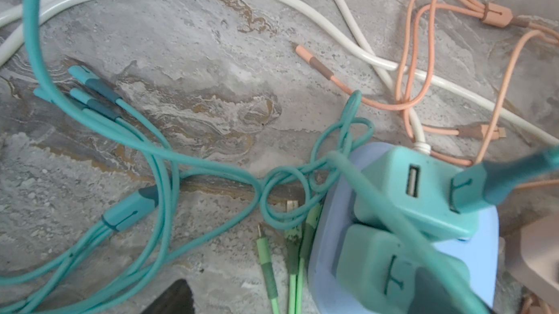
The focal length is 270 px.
- Does the teal plug seen at 411,177 lie left or right of the jaws?
- Right.
- How far must I push the gripper forward so the fingertips line up with the teal plug seen at 411,177? A rough figure will do. Write numbers in words.
- Twenty-seven millimetres.
- Operator here: in the gripper camera, should I jog up or down to aim at the teal plug seen at 411,177?
- Up.
